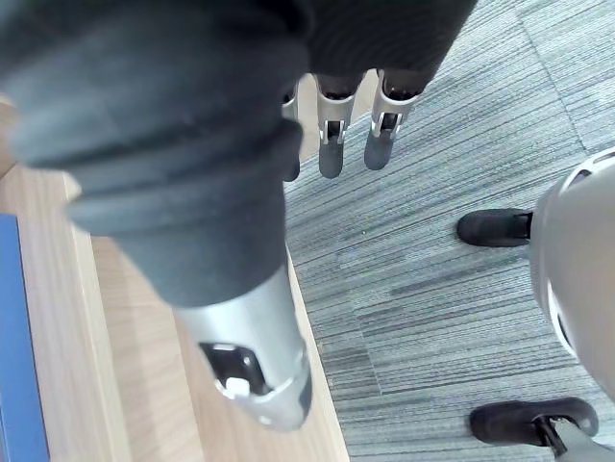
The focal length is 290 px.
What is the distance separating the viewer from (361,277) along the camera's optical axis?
63.2 centimetres

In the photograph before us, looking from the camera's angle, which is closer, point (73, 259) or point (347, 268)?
point (73, 259)

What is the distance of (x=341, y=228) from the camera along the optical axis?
0.653 metres

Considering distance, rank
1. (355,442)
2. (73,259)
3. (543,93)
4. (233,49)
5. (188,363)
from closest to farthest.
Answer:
(233,49)
(73,259)
(543,93)
(355,442)
(188,363)

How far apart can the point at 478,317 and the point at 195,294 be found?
61.3 cm

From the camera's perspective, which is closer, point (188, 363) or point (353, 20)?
point (353, 20)

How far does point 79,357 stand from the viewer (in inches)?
12.06

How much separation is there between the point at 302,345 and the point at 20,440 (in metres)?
0.442

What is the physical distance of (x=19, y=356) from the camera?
334mm

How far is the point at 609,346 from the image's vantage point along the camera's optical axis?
153mm

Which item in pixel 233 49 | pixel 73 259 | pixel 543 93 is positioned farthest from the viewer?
pixel 543 93

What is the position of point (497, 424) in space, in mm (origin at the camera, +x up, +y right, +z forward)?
(-315, 344, 502)

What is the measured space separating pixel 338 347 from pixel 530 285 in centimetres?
38.3

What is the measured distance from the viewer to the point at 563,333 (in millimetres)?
196

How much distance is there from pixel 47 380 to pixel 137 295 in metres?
0.413

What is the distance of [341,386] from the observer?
65.0 cm

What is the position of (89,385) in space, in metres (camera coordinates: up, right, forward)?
(-0.146, -0.214, 0.298)

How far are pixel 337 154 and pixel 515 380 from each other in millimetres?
573

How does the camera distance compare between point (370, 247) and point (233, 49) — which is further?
point (370, 247)

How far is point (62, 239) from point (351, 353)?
551 mm

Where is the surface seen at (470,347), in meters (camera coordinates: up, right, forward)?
(-0.194, 0.318, 0.540)

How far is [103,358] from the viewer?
0.996 feet

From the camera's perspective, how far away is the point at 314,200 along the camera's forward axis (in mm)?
684
